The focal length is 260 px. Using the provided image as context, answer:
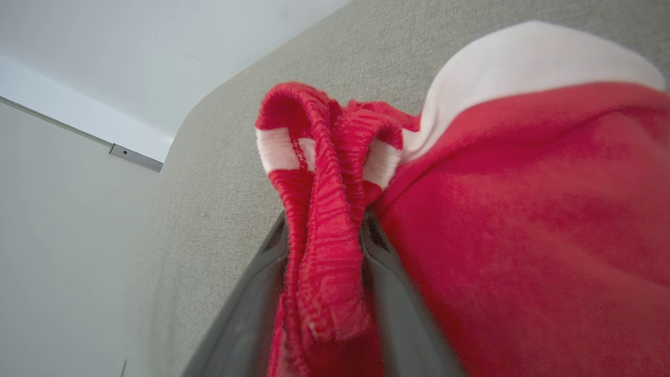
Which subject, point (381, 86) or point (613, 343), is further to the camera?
point (381, 86)

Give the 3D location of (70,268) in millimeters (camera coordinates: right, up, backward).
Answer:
(-742, -170, -687)

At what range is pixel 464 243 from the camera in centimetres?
10.4

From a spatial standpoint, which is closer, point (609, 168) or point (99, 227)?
point (609, 168)

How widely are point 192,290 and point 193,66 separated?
590 mm

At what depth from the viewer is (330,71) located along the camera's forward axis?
0.757 feet

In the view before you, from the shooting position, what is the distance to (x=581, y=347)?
0.080m

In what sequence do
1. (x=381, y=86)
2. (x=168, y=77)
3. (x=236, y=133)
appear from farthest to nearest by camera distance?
(x=168, y=77), (x=236, y=133), (x=381, y=86)

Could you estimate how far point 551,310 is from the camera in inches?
3.45

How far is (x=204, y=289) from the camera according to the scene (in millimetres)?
245

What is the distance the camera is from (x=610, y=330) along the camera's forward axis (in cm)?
7.7

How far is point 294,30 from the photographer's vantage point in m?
0.494

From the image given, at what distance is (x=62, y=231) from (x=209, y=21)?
697mm

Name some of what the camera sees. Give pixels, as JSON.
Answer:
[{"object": "garment", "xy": [324, 209]}]

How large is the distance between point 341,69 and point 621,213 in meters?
0.206

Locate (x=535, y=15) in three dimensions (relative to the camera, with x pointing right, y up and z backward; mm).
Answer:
(102, 98, -124)

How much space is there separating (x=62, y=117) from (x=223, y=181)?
0.809 metres

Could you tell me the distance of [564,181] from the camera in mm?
92
